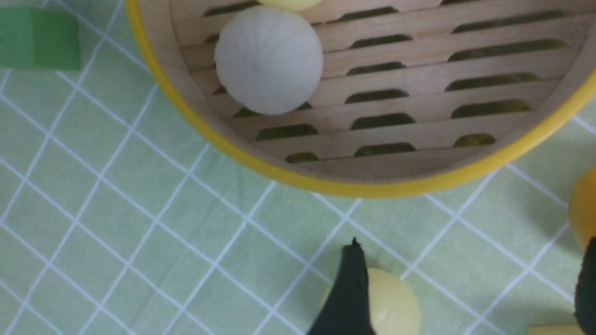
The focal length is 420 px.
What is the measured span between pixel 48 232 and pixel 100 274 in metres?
0.05

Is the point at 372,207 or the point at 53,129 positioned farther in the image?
the point at 53,129

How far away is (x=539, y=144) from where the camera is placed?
0.777 ft

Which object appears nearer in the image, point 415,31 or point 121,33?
point 415,31

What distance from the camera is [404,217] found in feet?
0.83

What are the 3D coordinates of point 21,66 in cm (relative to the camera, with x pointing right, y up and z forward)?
(-16.8, 6.4, 24.9)

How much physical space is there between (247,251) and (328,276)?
0.05 metres

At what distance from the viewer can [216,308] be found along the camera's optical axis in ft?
0.92

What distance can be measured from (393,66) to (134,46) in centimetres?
16.9

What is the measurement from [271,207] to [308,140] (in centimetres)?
6.5

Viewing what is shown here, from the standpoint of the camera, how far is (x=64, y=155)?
0.969 ft

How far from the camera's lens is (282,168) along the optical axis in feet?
0.64

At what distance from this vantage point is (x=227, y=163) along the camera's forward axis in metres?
0.27

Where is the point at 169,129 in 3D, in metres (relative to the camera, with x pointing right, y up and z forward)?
(-0.089, 0.030, 0.275)

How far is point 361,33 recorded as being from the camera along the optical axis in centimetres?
21.3

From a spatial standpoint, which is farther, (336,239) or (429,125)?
(336,239)

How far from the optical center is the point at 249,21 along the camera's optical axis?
19.2 centimetres

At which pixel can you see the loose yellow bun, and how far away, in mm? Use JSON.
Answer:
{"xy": [394, 303], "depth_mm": 226}
